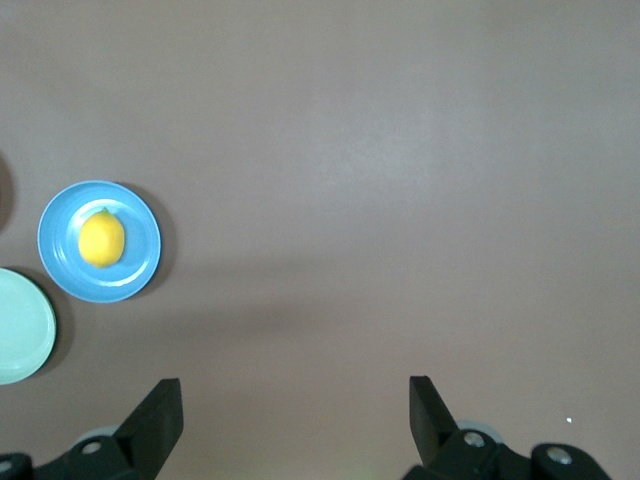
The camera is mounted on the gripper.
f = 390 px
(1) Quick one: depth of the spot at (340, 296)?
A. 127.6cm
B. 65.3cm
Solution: B. 65.3cm
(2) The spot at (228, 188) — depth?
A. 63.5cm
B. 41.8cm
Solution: A. 63.5cm
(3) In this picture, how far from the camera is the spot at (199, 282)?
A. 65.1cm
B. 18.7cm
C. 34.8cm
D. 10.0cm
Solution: A. 65.1cm
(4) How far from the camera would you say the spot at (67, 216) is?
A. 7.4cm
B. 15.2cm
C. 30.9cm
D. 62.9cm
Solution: D. 62.9cm
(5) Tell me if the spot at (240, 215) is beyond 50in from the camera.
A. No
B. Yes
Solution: A. No
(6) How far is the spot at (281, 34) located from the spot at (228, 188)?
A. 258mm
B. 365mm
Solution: A. 258mm
